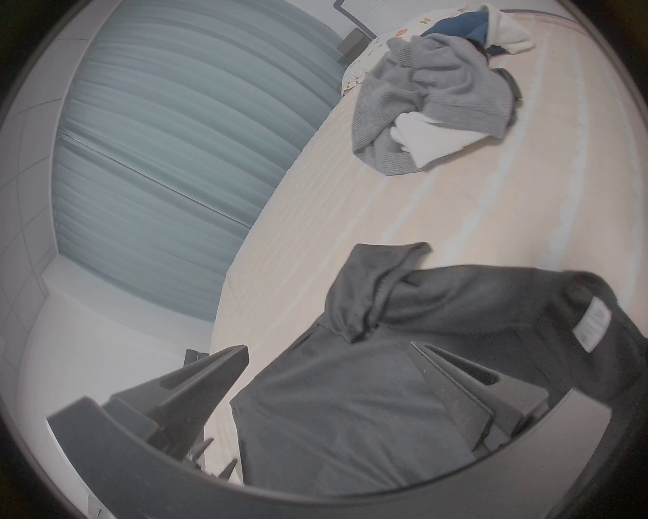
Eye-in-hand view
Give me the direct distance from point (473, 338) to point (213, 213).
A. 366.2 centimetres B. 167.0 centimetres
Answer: B.
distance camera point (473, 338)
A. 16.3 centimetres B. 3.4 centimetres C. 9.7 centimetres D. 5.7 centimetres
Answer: C.
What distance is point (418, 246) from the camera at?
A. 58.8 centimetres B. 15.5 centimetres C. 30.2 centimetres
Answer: B.
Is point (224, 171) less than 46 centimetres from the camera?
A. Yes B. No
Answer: B.
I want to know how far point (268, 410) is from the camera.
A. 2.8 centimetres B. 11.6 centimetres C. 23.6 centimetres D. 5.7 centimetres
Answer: C.
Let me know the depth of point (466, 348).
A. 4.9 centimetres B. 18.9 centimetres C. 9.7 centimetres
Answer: C.
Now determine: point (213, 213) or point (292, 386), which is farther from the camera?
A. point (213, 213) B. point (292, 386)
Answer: A.
